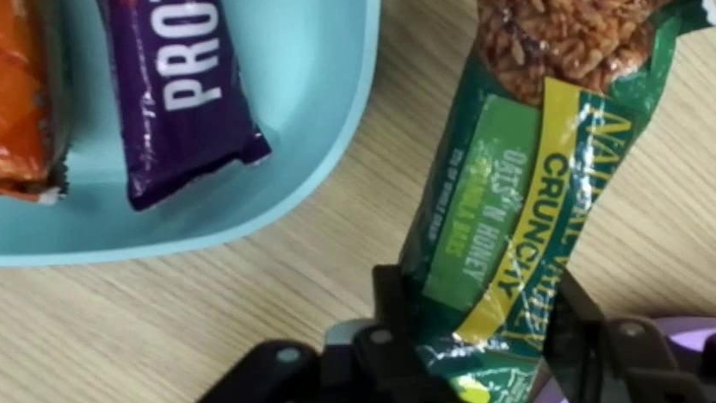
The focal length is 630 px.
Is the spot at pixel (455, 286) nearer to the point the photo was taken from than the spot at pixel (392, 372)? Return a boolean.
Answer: False
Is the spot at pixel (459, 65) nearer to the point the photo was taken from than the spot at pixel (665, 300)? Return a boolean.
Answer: True
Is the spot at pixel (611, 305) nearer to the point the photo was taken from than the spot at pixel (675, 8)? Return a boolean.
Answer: False
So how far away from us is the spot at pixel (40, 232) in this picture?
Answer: Around 19.3 cm.
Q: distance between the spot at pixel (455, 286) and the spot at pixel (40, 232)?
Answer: Around 13.0 cm.
